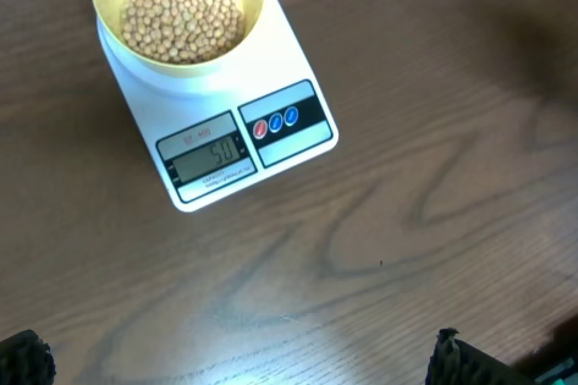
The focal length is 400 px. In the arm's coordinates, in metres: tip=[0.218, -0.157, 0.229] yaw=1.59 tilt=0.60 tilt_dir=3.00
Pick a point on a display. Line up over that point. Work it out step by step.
Display: pixel (214, 154)
Spot straight below the gripper: (210, 300)
Offset right in the image ≈ -0.001 m
Offset up in the image ≈ 0.118 m
Image right, in the arm's axes = (cos(yaw), sin(yaw)) = (cos(1.59), sin(1.59)) = (-0.019, 1.000)
Image up, in the arm's axes = (-sin(yaw), cos(yaw)) = (-1.000, -0.019)
Move = offset right · image right + offset up · image up = -0.001 · (-0.019, 1.000) + 0.118 · (-1.000, -0.019) = (-0.118, -0.003) m
New position = tip + move = (0.218, -0.157) + (-0.118, -0.003) = (0.100, -0.160) m
Length of the move = √((-0.118)² + (-0.003)²) = 0.118 m
Lined up already (within 0.02 m)? 0.118 ≥ 0.02, so no
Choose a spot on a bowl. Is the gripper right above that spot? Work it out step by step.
Bowl: pixel (201, 69)
Spot straight below the gripper: (210, 300)
Offset right in the image ≈ -0.013 m
Offset up in the image ≈ 0.163 m
Image right, in the arm's axes = (cos(yaw), sin(yaw)) = (cos(1.59), sin(1.59)) = (-0.019, 1.000)
Image up, in the arm's axes = (-sin(yaw), cos(yaw)) = (-1.000, -0.019)
Move = offset right · image right + offset up · image up = -0.013 · (-0.019, 1.000) + 0.163 · (-1.000, -0.019) = (-0.163, -0.016) m
New position = tip + move = (0.218, -0.157) + (-0.163, -0.016) = (0.055, -0.173) m
Length of the move = √((-0.163)² + (-0.016)²) = 0.164 m
Lined up (within 0.02 m)? 0.164 ≥ 0.02, so no
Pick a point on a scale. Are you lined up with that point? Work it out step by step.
Scale: pixel (236, 122)
Spot straight below the gripper: (210, 300)
Offset right in the image ≈ 0.017 m
Offset up in the image ≈ 0.145 m
Image right, in the arm's axes = (cos(yaw), sin(yaw)) = (cos(1.59), sin(1.59)) = (-0.019, 1.000)
Image up, in the arm's axes = (-sin(yaw), cos(yaw)) = (-1.000, -0.019)
Move = offset right · image right + offset up · image up = 0.017 · (-0.019, 1.000) + 0.145 · (-1.000, -0.019) = (-0.145, 0.014) m
New position = tip + move = (0.218, -0.157) + (-0.145, 0.014) = (0.073, -0.143) m
Length of the move = √((-0.145)² + 0.014²) = 0.146 m
Lined up (within 0.02 m)? 0.146 ≥ 0.02, so no
